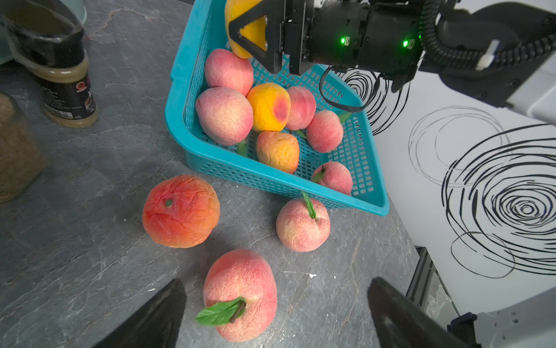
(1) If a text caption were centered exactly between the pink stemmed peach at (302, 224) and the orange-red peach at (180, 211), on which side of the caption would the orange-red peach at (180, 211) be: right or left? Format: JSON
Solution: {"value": "left"}
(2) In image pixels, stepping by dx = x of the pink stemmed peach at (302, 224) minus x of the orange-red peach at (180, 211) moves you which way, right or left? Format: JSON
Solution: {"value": "right"}
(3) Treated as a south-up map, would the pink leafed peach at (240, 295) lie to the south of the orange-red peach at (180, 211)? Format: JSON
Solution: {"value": "no"}
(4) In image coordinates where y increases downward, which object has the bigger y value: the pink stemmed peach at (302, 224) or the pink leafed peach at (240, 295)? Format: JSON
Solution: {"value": "the pink leafed peach"}
